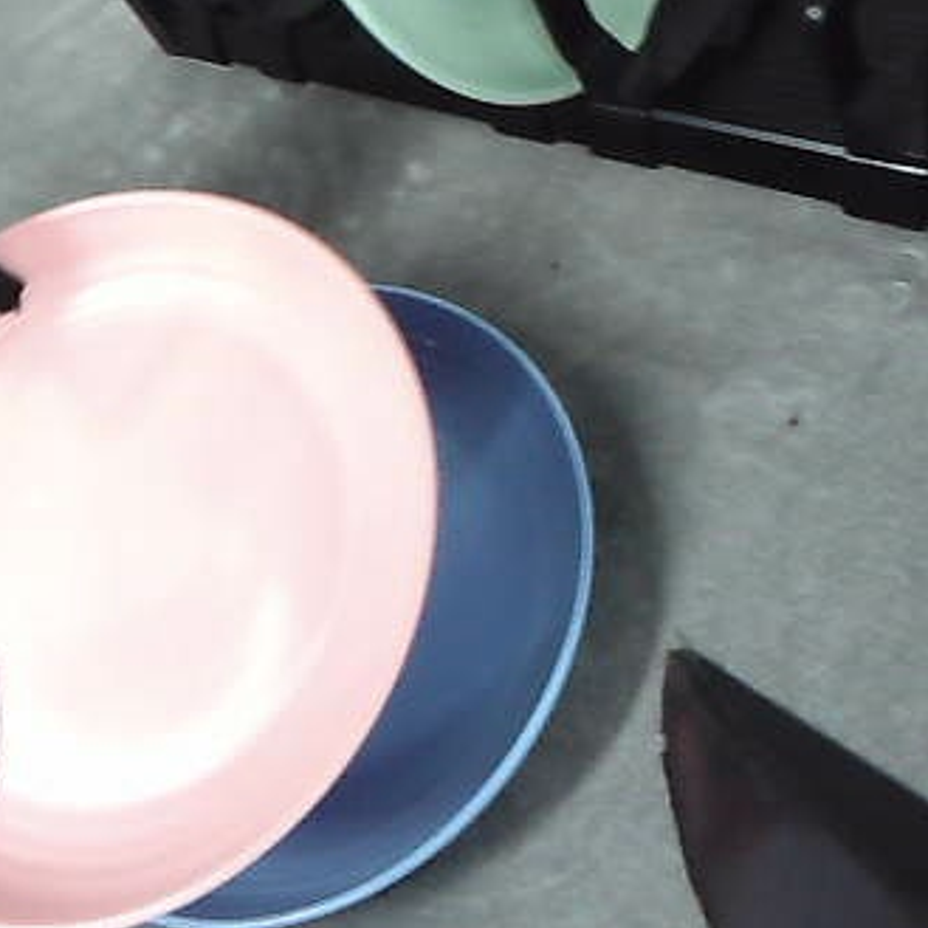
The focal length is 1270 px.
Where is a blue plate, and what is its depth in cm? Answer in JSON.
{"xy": [475, 698], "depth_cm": 34.3}
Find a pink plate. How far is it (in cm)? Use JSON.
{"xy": [142, 492], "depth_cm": 35.9}
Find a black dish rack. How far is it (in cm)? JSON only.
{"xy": [906, 49], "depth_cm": 38.5}
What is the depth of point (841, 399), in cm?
35.3
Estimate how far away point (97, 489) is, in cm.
36.4
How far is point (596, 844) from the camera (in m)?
0.323
